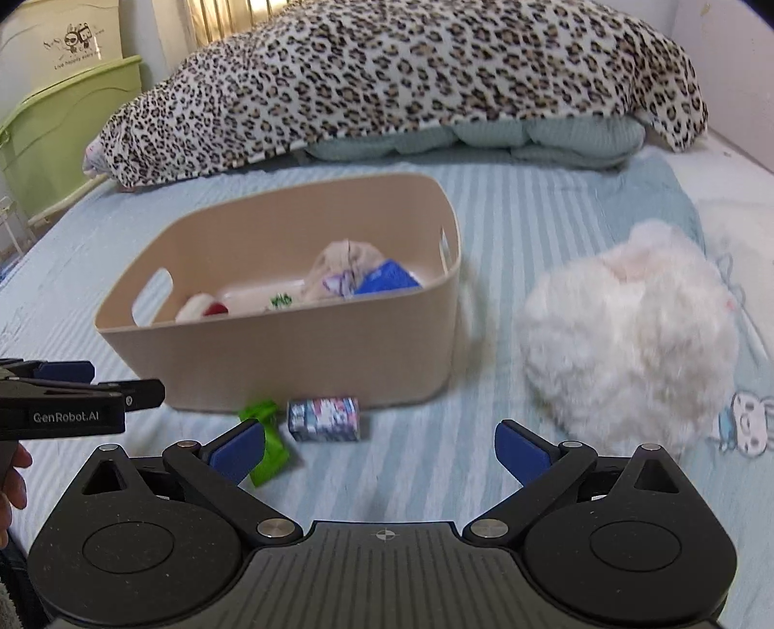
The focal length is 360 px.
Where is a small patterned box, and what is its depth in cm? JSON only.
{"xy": [324, 418], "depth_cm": 24.8}
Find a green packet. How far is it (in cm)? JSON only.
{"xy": [275, 456], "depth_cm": 23.4}
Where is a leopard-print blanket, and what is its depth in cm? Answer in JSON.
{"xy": [411, 72], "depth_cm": 48.4}
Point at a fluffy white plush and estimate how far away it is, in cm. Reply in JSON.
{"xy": [629, 333], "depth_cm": 18.3}
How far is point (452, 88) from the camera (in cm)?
49.3
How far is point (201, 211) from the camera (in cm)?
34.6
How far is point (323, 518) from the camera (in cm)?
22.2
